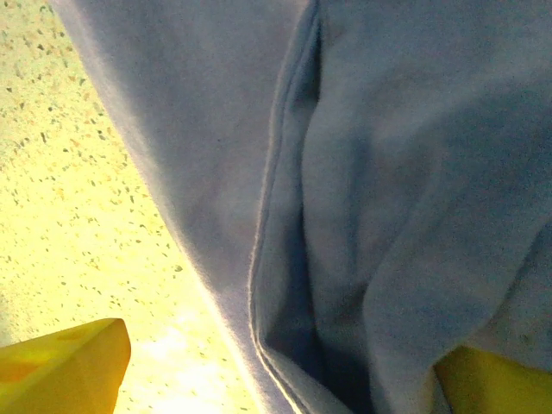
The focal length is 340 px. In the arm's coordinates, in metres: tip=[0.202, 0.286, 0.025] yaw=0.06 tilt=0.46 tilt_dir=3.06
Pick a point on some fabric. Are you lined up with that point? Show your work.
Fabric: pixel (341, 157)
Where the gripper would land: (282, 335)
Gap right in the picture ≈ 0.011 m
Gap up in the picture ≈ 0.048 m
Picture right, in the arm's axes = (cos(yaw), sin(yaw)) = (cos(0.06), sin(0.06)) = (0.998, 0.060)
Picture up, in the arm's axes = (-sin(yaw), cos(yaw)) = (-0.060, 0.998)
Move = gap right × picture right + gap up × picture up = 0.011 × (0.998, 0.060) + 0.048 × (-0.060, 0.998) = (0.008, 0.049) m
New position = tip + move = (0.202, 0.286) + (0.008, 0.049) = (0.210, 0.335) m
Length of the move = √(0.008² + 0.049²) = 0.050 m
Lined up (within 0.02 m)? 0.050 ≥ 0.02, so no
